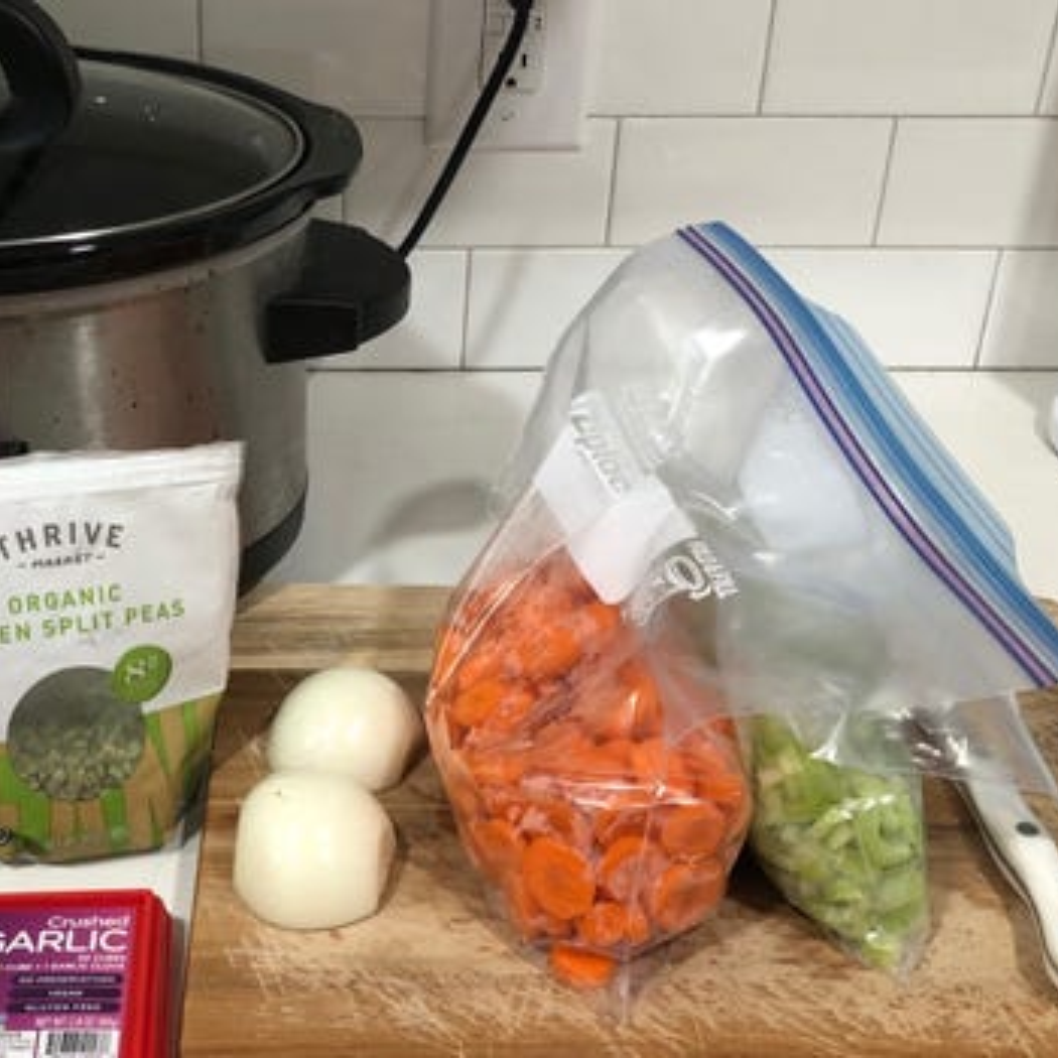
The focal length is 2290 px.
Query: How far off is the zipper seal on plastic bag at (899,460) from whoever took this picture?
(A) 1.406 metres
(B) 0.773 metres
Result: B
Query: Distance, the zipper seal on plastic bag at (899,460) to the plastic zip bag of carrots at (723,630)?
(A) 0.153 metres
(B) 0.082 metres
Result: B
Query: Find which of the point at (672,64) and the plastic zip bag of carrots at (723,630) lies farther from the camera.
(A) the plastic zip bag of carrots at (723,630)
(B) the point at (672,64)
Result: B
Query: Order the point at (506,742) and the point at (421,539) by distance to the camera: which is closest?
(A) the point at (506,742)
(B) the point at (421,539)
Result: A
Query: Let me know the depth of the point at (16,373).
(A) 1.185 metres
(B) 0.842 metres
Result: B
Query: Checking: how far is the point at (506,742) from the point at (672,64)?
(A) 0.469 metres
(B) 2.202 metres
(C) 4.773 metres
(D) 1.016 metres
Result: A
